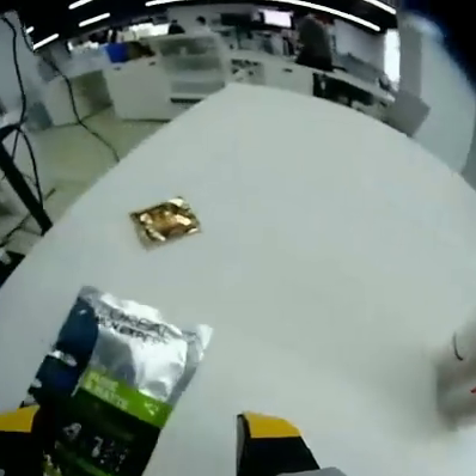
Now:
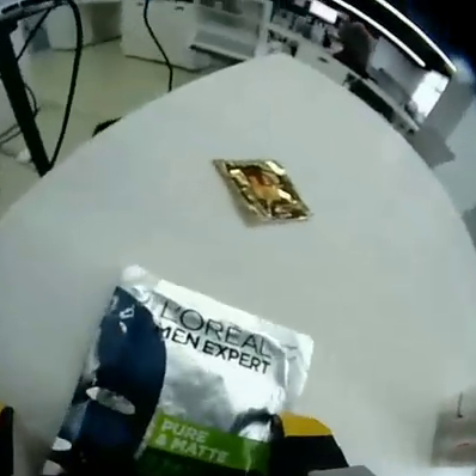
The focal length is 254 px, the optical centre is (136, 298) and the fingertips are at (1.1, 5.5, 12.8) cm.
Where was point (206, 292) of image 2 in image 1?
[126, 298]
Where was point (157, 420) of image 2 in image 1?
[87, 372]
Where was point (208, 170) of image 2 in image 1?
[125, 220]
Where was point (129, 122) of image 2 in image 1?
[88, 196]
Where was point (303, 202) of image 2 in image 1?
[197, 219]
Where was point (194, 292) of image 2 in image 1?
[121, 299]
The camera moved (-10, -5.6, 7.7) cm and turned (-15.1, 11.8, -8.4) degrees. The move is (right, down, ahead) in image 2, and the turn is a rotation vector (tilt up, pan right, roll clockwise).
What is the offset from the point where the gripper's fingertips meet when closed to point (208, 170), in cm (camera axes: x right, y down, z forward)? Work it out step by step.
Match in image 1: (125, 220)
Lens distortion: too large to triangulate
Estimated depth ≈ 16.5 cm
Right of the camera ≈ 5.4 cm
Down from the camera ≈ -9.4 cm
From the fingertips = (right, down, depth) − fingertips = (5.4, -9.4, 16.5) − (1.1, 5.5, 12.8) = (4.3, -14.9, 3.7) cm
Between the fingers? no
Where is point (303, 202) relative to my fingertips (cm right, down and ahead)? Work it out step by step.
Match in image 1: (197, 219)
Lens distortion: too large to triangulate
Estimated depth ≈ 15.9 cm
Right of the camera ≈ 13.3 cm
Down from the camera ≈ -7.6 cm
From the fingertips = (right, down, depth) − fingertips = (13.3, -7.6, 15.9) − (1.1, 5.5, 12.8) = (12.2, -13.1, 3.1) cm
Between the fingers? no
